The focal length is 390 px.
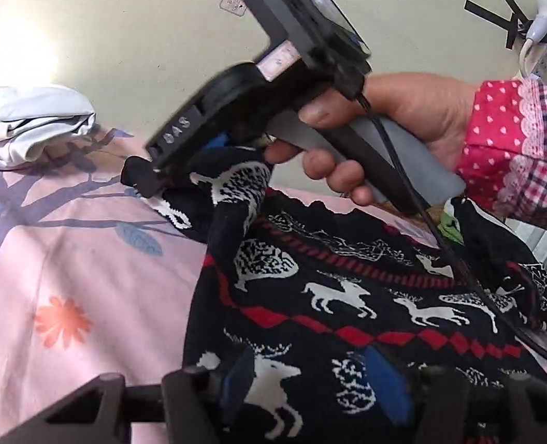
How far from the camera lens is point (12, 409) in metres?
0.109

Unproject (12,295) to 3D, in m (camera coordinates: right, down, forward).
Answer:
(-0.132, 0.033, 0.159)

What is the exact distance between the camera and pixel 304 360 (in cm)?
19.0

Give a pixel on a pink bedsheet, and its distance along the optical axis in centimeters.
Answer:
(48, 268), 18.7 centimeters

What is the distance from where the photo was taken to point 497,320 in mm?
338

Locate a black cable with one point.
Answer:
(472, 283)

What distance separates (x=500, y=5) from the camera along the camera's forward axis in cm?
51.0

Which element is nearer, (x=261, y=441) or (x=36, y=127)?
(x=261, y=441)

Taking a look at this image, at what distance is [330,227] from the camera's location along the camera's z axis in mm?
428

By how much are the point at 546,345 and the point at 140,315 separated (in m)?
0.488

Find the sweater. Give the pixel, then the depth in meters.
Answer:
[359,299], 0.289 meters

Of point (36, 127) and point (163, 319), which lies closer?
point (163, 319)

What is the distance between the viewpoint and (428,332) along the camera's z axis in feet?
0.908

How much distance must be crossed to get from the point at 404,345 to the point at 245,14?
423 millimetres

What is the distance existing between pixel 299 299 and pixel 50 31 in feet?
1.431

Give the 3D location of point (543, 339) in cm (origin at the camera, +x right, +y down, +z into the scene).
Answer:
(36.2, 15.3, 41.2)

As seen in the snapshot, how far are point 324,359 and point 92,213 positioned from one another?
19.4cm

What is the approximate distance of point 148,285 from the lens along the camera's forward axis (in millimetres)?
220

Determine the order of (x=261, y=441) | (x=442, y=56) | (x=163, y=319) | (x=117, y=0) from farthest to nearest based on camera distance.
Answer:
(x=442, y=56) → (x=117, y=0) → (x=163, y=319) → (x=261, y=441)

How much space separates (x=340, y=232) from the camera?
0.428 metres
